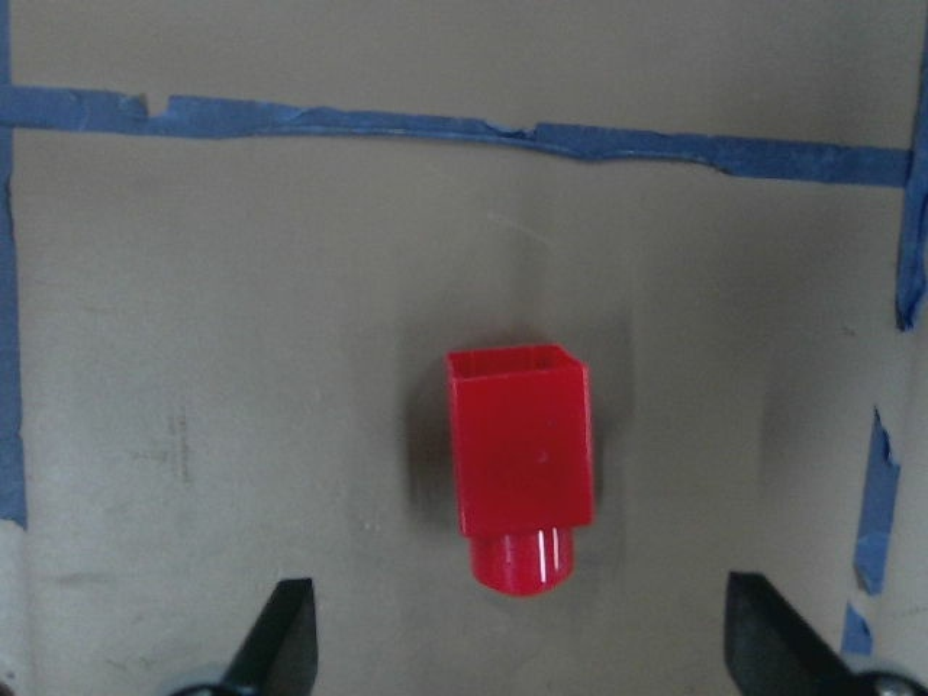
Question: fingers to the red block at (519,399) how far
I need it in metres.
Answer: 0.048 m

